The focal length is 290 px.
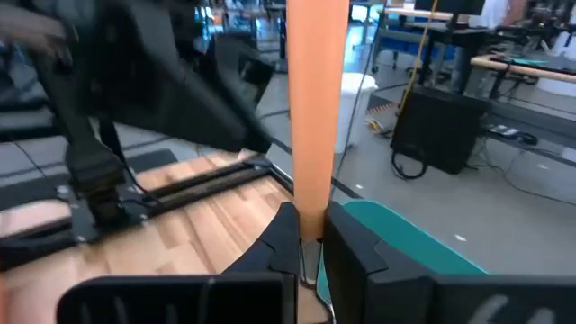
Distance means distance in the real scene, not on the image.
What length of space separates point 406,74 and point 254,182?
485.2cm

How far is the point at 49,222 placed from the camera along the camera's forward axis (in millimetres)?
557

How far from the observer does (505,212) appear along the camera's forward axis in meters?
1.98

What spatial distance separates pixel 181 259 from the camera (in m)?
0.52

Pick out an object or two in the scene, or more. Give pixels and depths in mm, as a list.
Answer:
- orange-handled fork [317,107]: 83 mm

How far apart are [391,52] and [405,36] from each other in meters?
0.88

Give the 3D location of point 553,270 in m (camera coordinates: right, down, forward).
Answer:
(1.448, 0.579, 1.579)

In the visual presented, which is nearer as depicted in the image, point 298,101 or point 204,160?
point 298,101

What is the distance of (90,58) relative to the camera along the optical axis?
0.408 feet

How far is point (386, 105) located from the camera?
360.4 centimetres

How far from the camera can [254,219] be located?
2.018ft

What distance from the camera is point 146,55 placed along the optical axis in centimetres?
12.6

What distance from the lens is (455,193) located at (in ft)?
7.00

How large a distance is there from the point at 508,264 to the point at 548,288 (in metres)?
2.04

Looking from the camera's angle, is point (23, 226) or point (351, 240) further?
point (23, 226)

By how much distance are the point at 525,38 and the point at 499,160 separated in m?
1.00

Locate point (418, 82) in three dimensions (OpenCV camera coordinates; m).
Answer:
(1.528, -0.942, 3.365)

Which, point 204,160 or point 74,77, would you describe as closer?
point 74,77
